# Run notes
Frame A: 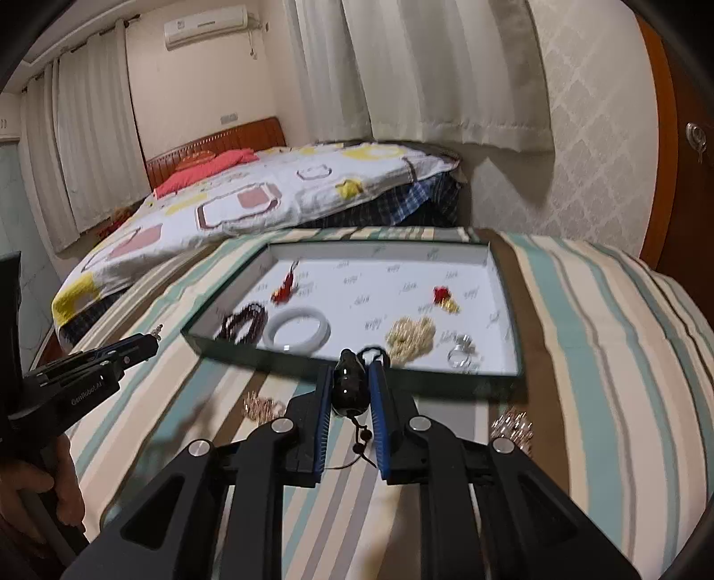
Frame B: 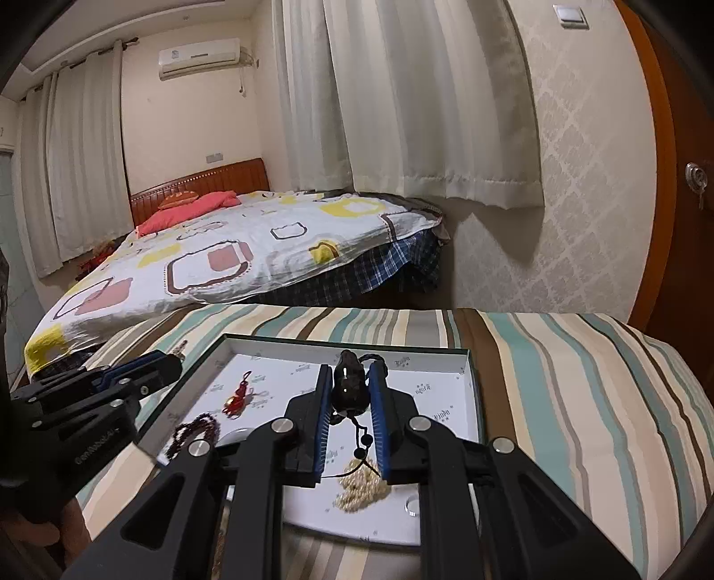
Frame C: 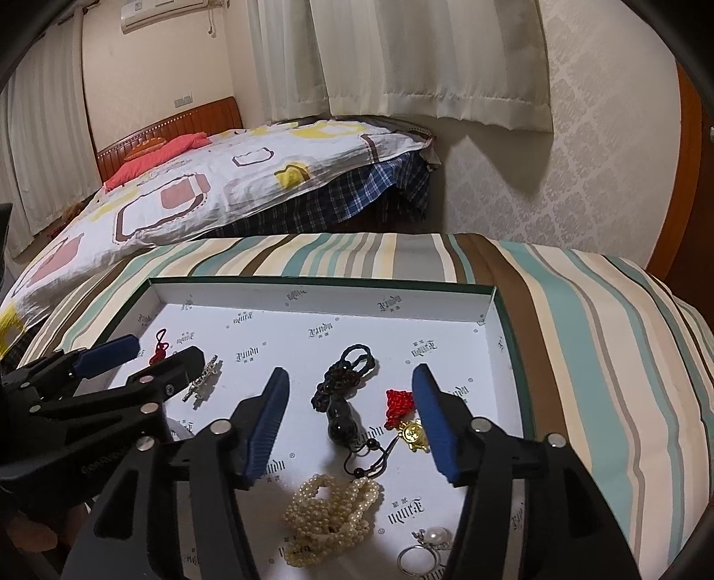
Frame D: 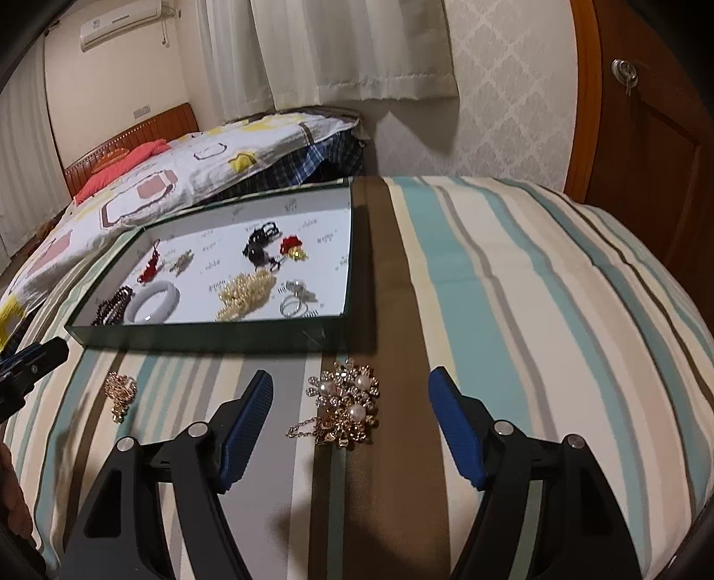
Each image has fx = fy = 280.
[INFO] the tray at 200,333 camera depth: 166mm
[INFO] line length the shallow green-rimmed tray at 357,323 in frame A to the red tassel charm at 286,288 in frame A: 114mm
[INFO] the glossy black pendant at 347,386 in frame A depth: 111mm
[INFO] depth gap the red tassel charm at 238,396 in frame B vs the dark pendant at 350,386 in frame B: 180mm
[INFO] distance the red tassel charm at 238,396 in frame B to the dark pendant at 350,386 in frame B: 233mm
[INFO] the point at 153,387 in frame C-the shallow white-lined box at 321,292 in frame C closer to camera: the point at 153,387 in frame C
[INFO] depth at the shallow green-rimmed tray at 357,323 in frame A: 285mm
